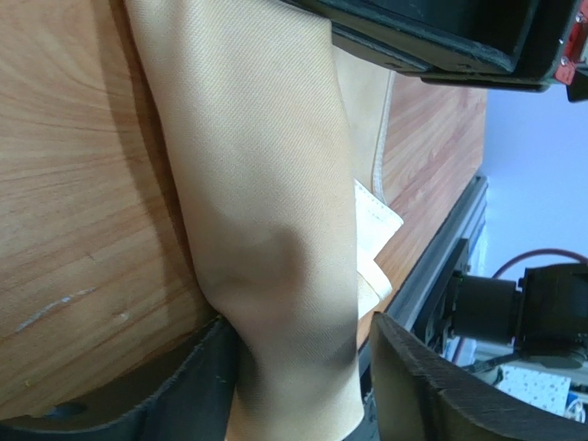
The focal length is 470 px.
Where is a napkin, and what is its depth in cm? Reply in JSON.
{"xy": [267, 164], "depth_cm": 11.5}
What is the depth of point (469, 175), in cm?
55.7
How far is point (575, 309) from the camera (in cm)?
38.4
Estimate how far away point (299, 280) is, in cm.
12.9
